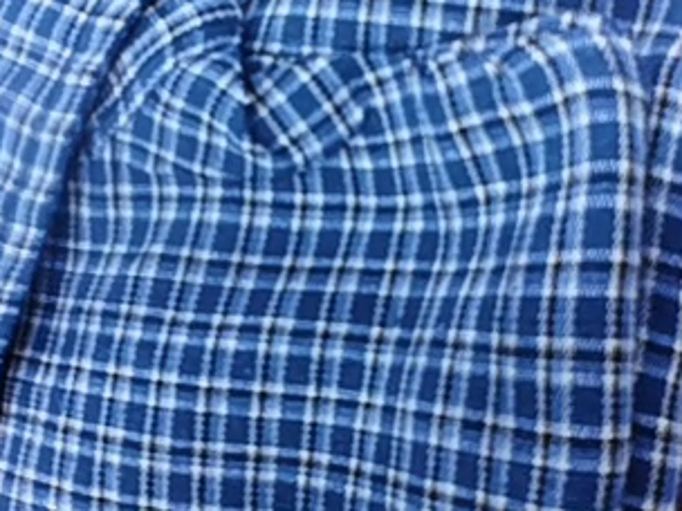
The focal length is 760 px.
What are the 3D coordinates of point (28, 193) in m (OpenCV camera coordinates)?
(-0.045, -0.008, 0.104)

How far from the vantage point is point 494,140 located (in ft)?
0.28

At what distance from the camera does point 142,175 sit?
0.346ft

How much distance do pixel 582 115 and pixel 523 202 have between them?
0.01 metres

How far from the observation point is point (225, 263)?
0.10m

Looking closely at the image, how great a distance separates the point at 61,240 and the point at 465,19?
6.7cm

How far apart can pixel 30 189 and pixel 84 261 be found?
1.4cm

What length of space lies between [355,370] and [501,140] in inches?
1.32

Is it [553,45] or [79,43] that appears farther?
[79,43]

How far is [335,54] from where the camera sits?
99 millimetres

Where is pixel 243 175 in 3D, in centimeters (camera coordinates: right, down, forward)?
(-1.3, -1.1, 10.1)

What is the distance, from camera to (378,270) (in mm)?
96

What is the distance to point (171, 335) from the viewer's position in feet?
0.33

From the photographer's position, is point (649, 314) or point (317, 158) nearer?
point (649, 314)

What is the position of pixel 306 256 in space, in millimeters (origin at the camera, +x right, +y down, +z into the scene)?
(-5, 0, 100)

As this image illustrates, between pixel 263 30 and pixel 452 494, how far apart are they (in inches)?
2.61

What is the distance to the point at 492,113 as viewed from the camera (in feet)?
0.27

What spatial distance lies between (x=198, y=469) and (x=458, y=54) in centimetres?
6.2

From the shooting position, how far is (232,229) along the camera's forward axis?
0.10 m

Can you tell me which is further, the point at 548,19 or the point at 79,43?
the point at 79,43

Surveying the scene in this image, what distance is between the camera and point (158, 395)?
9.9cm
